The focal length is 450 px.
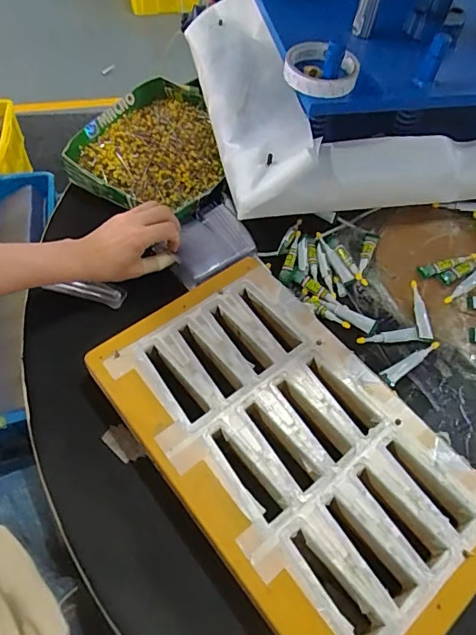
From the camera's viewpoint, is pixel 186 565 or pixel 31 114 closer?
pixel 186 565

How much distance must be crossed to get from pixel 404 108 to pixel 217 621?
601 millimetres

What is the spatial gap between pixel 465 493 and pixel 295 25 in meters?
0.646

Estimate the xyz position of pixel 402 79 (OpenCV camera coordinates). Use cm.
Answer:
(21.2, -30.6, 57.8)

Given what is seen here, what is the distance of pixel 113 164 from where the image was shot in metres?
0.629

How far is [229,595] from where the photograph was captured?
0.391 metres

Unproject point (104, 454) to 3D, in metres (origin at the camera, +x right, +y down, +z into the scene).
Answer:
(-0.133, 0.136, 0.447)

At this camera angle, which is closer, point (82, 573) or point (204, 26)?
point (82, 573)

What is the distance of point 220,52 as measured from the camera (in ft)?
2.207

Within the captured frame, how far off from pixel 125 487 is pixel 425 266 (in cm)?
45.3

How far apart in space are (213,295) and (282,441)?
0.584 feet

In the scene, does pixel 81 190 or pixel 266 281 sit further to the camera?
pixel 81 190

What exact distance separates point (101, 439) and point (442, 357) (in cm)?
39.9

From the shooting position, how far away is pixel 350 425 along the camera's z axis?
44.1cm

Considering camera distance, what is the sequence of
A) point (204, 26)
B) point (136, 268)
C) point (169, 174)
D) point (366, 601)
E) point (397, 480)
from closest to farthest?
1. point (366, 601)
2. point (397, 480)
3. point (136, 268)
4. point (169, 174)
5. point (204, 26)

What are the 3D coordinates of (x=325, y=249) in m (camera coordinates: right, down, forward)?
(0.117, -0.091, 0.595)

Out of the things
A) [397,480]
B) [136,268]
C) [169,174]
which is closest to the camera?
[397,480]

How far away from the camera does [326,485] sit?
1.343 feet

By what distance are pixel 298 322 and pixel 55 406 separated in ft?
0.899

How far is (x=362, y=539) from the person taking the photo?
397 millimetres

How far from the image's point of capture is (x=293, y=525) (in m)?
0.386

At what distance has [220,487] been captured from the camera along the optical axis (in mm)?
398

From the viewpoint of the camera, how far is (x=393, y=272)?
0.591m
